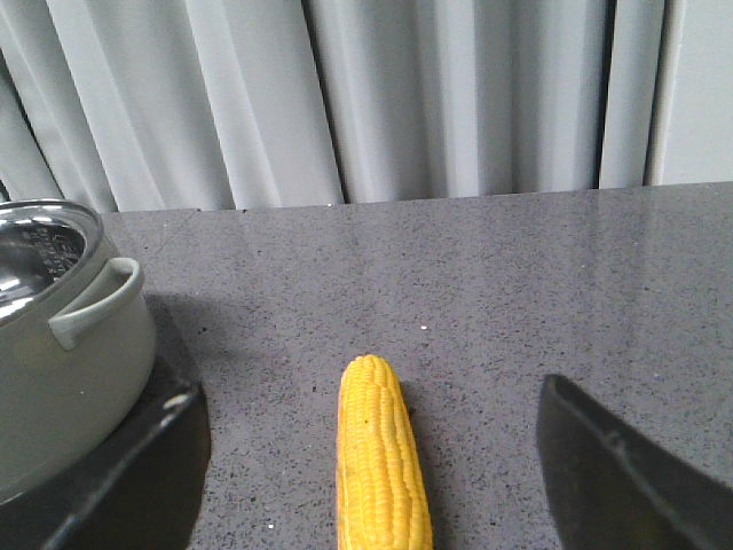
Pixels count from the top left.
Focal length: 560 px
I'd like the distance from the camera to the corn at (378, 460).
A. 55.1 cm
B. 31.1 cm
B
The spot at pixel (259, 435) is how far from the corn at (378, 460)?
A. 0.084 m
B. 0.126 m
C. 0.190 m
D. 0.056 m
B
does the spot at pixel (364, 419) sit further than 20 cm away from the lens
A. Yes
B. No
A
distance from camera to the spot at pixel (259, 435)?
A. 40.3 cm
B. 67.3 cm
A
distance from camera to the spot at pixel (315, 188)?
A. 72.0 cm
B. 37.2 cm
A
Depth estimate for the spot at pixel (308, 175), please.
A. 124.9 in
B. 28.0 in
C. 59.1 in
B
